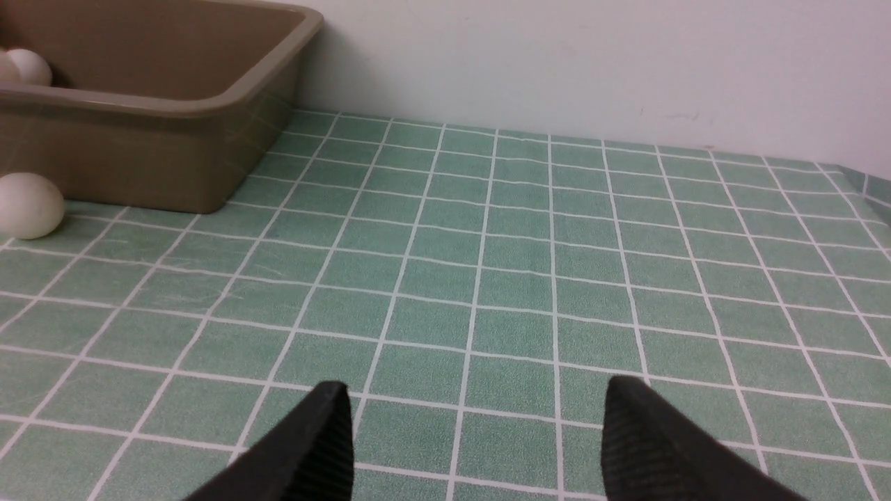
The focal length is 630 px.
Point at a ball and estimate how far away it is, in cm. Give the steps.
Position in the image: (32, 202)
Opposite edges: (32, 173), (32, 238)
Size in the image = 238 - 173 = 65 px
True size: about 3.9 cm
Depth = focal length * true size / size in the image = 630 * 3.9 / 65 = 37.8 cm
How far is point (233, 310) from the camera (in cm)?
35.0
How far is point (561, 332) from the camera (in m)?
0.36
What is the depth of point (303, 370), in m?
0.32
